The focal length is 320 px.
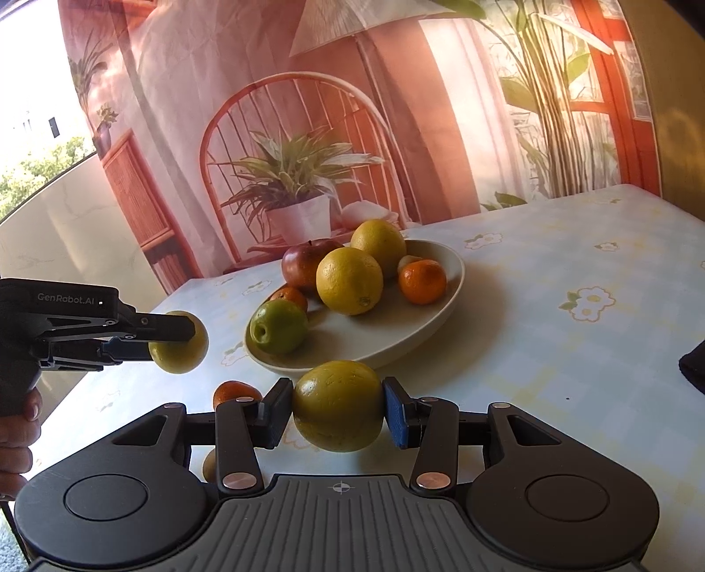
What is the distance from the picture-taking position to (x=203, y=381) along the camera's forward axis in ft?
0.972

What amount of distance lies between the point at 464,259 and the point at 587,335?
165 millimetres

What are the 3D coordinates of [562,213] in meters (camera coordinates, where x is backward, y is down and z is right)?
(-0.326, -0.118, 0.281)

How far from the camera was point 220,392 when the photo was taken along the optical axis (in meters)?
0.206

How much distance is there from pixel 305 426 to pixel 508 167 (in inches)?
21.21

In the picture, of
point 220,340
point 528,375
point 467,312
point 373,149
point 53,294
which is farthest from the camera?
point 373,149

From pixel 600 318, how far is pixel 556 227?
0.581ft

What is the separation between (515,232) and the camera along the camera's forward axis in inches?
12.88

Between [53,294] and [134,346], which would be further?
[134,346]

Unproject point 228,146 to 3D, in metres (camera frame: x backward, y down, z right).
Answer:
(-0.574, -0.323, -0.214)

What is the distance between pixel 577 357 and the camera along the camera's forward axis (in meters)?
0.158

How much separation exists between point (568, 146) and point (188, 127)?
2.388ft

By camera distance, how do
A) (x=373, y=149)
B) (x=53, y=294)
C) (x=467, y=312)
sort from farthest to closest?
(x=373, y=149) → (x=467, y=312) → (x=53, y=294)

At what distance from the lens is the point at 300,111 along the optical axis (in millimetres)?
500

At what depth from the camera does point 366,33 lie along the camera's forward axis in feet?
1.282

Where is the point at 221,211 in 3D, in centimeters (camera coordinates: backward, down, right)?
(-67.2, -21.5, -25.3)

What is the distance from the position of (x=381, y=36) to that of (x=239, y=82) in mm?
272

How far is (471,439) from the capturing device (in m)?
0.085

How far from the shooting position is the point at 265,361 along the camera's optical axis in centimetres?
24.9

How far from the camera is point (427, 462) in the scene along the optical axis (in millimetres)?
64

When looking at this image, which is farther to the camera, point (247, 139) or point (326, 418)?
point (247, 139)

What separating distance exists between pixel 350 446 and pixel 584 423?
0.388ft
